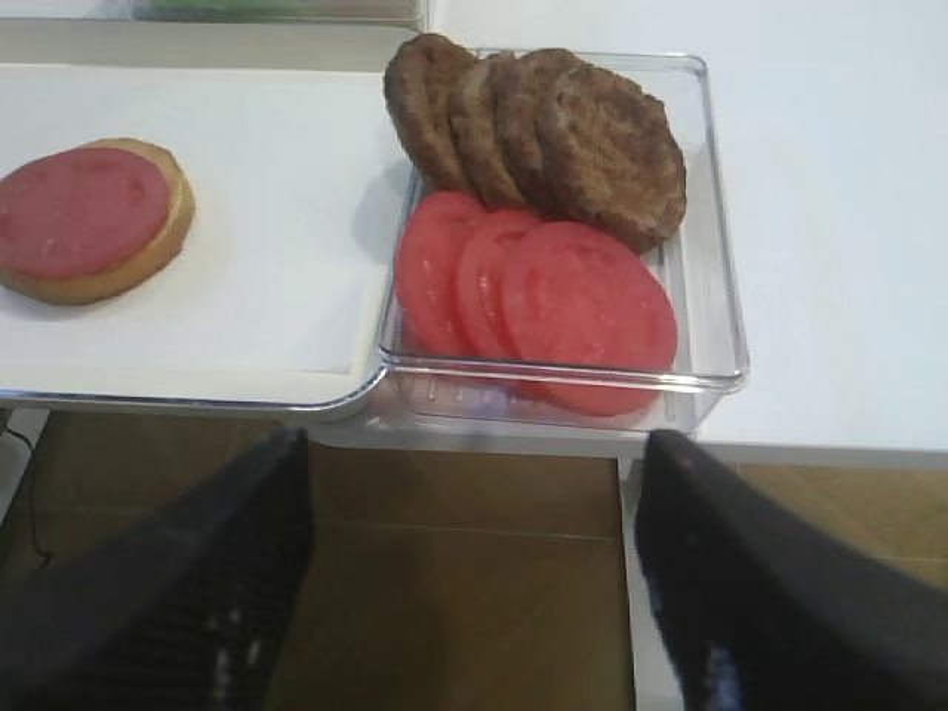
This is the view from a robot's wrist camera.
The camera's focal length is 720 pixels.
> What two moves in the plane normal to the approach direction would put the TCP in line with the meat patty at column 613, row 163, in centimetres?
6.3 to the right and 1.9 up
> Along the direction of approach, how far does the meat patty at column 613, row 163 lie ahead of the tips, in centimetres? Just the number.
22.8
> Please find the distance between the red disc at column 83, row 208 and the gripper's fingertips. Use centimetres. Just the number.
29.0
